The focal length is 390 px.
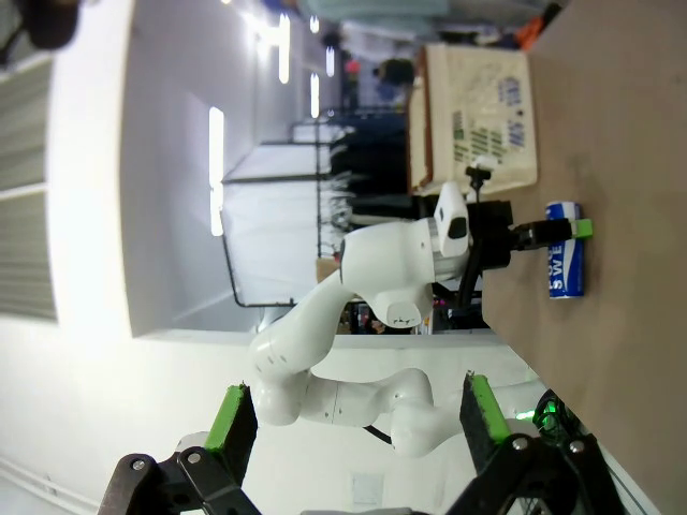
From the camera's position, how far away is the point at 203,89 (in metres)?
2.529

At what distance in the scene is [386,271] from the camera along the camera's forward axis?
49.5cm

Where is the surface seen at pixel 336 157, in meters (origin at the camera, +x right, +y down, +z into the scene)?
(-0.036, -0.542, 1.865)

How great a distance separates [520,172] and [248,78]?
9.497ft

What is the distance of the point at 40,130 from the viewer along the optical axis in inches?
63.77

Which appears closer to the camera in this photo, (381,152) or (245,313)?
(381,152)

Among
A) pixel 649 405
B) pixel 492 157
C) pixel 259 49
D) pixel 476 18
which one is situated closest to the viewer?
pixel 649 405

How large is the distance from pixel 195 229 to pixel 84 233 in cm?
87.4

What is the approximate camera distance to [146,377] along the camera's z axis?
1731 millimetres

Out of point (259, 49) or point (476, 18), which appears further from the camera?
point (259, 49)

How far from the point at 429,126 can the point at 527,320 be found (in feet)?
1.349

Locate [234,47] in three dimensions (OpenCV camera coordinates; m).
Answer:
(-0.885, -1.775, 2.722)

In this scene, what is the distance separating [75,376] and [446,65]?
2.224 m

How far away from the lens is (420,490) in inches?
78.30

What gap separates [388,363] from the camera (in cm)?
195.5

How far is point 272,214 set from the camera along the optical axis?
2.276 meters

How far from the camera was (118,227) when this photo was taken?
1.678 m

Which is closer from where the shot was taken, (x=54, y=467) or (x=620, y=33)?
(x=620, y=33)

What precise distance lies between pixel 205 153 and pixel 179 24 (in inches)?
39.10

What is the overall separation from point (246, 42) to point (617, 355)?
3348 mm

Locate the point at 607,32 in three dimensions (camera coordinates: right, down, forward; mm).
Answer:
(328, -292, 343)

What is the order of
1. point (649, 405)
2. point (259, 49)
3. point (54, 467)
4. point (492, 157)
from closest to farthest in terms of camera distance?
point (649, 405)
point (492, 157)
point (54, 467)
point (259, 49)

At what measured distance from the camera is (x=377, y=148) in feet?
5.996
